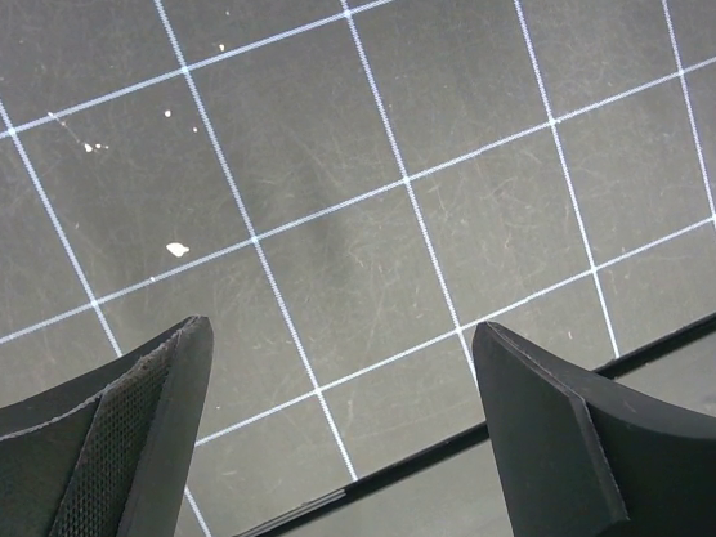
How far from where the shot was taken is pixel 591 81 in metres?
0.343

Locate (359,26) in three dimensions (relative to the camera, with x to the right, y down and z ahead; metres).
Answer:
(0.001, -0.150, 0.312)

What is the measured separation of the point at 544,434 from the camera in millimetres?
97

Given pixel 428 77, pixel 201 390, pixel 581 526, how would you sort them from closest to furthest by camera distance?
pixel 581 526, pixel 201 390, pixel 428 77

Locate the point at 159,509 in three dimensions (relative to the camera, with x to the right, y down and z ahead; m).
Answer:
(-0.042, 0.051, 0.106)

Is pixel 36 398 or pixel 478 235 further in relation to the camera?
pixel 478 235

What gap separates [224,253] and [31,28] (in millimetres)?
164

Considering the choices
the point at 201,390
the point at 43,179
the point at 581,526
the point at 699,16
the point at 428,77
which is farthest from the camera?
the point at 699,16

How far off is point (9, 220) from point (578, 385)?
1.044 feet

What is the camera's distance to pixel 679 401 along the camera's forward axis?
15.15 inches

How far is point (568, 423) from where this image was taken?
0.086 meters

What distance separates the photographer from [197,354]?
0.134 metres

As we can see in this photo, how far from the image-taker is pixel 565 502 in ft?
0.288

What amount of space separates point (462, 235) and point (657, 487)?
0.935ft

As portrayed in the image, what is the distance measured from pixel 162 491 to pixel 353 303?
0.755 feet

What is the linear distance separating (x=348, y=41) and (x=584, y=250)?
0.703ft

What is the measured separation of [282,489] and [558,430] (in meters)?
0.291

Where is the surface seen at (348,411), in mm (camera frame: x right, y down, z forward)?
(-7, 97, 342)

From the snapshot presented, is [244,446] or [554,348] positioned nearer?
[244,446]

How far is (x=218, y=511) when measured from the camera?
13.18 inches

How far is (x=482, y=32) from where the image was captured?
326 mm

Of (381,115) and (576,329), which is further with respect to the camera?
(576,329)

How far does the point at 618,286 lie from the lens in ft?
1.203
